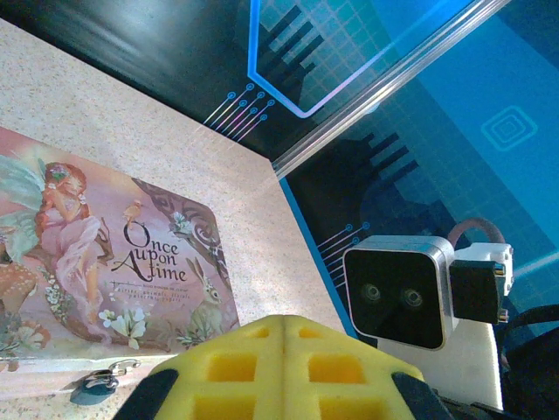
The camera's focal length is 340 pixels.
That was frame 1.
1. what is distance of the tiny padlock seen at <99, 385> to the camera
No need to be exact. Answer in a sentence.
That's 252 millimeters.
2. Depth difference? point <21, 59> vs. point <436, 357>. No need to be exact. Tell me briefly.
About 287 millimeters.
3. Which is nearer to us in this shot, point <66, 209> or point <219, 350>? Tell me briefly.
Looks like point <219, 350>.
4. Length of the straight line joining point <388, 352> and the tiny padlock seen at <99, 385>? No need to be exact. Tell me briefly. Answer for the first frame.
Best guess: 218 millimeters.
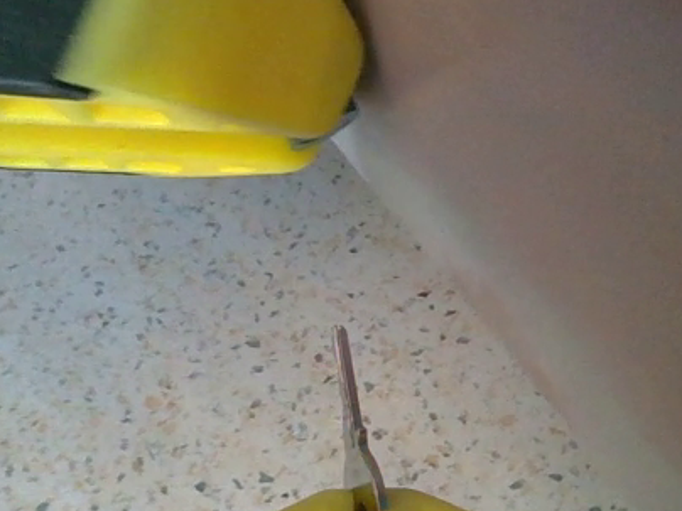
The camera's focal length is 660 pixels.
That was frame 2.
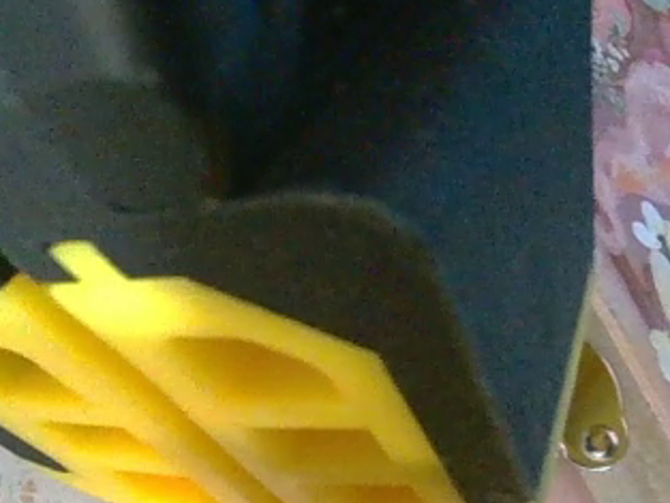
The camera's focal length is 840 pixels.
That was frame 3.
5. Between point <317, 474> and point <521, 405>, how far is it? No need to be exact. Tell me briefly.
About 18 millimeters apart.
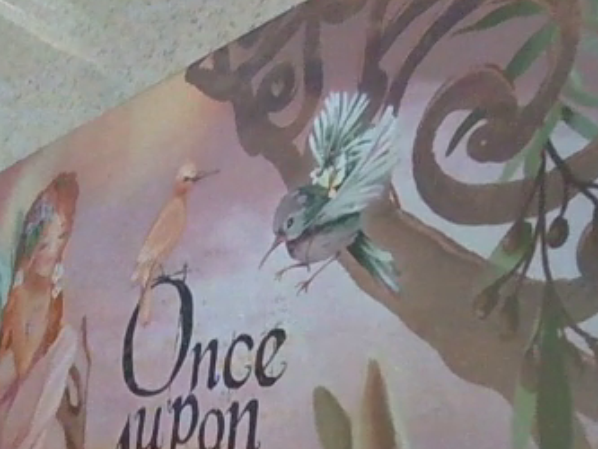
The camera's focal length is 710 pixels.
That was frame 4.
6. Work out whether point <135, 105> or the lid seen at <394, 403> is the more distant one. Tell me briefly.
Point <135, 105>, by depth.
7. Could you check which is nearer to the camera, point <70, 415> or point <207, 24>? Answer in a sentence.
I'd say point <70, 415>.
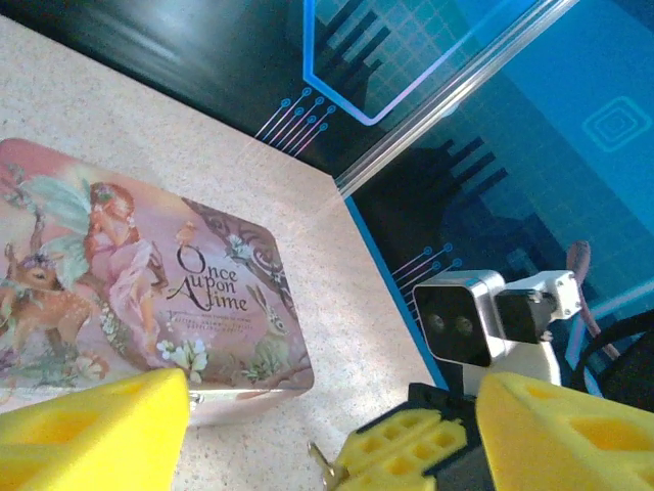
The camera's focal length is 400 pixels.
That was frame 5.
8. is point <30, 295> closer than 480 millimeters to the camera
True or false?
true
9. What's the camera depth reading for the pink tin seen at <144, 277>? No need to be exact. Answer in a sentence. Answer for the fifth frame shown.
I'd say 278 millimeters.
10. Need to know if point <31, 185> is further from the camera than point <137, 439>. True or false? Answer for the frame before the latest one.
true
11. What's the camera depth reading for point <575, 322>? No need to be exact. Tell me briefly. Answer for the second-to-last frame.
Estimated at 84 millimeters.
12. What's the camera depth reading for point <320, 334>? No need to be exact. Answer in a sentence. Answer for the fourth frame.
The depth is 116 millimeters.
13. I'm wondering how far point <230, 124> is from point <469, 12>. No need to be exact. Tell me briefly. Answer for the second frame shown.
roughly 33 millimeters
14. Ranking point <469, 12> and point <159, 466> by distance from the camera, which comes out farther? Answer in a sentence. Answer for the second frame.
Point <159, 466> is the more distant one.
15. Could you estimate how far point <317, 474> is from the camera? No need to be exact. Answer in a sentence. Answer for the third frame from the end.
I'd estimate 62 millimeters.
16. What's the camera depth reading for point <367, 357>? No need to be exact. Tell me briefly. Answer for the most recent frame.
Around 591 millimeters.
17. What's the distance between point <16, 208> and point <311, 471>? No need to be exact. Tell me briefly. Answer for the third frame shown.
roughly 31 millimeters
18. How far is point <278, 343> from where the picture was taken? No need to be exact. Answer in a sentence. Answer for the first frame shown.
I'd say 74 millimeters.
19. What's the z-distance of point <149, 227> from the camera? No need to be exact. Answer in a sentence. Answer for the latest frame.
The depth is 308 millimeters.
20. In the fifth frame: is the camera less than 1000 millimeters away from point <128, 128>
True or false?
true
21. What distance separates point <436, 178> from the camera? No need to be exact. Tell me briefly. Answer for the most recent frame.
Approximately 849 millimeters.
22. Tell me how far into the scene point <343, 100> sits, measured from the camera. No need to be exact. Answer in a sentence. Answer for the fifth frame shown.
Its depth is about 781 millimeters.
